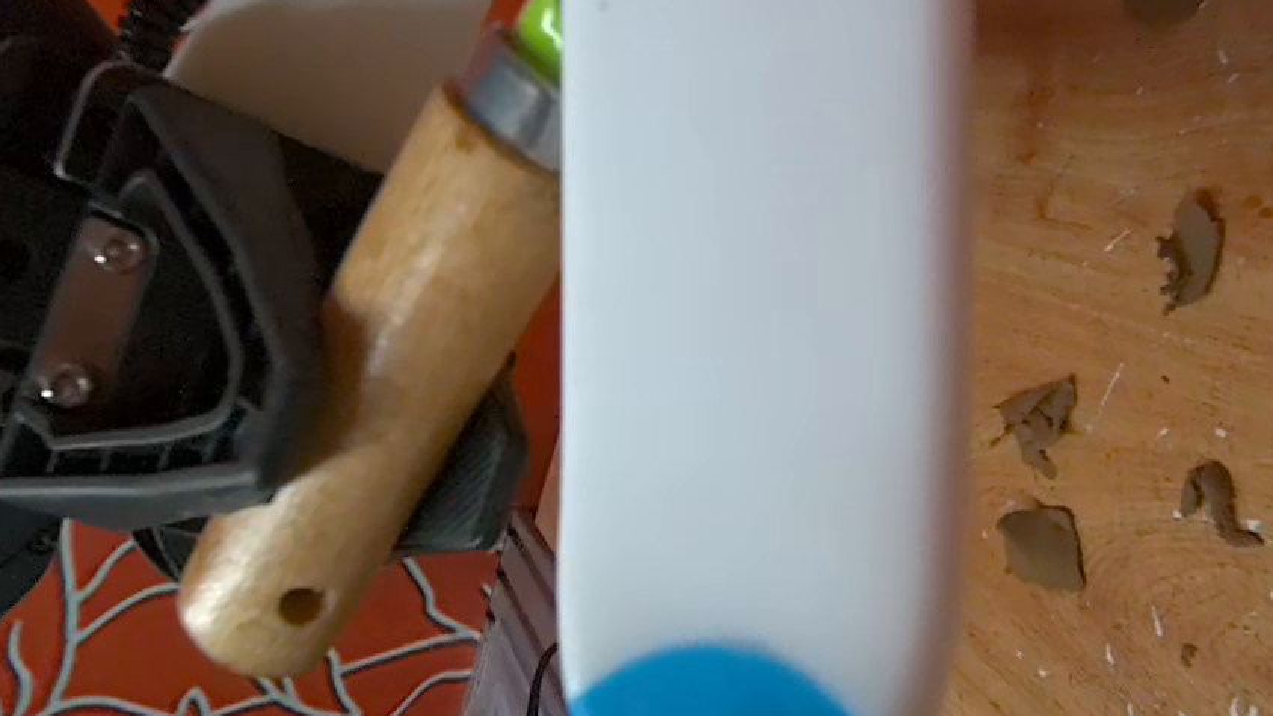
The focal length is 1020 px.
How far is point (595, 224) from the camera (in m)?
0.07
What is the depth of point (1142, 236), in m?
0.29
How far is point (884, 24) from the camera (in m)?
0.06
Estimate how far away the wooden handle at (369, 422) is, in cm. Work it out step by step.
Real size ~ 7.6 cm
Edges: (241, 673), (509, 150)
Size in pixels = sqrt((509 - 241)**2 + (673 - 150)**2) = 588 px
Distance from the camera = focal length * real size / size in pixels = 1020 * 7.6 / 588 = 13.2 cm
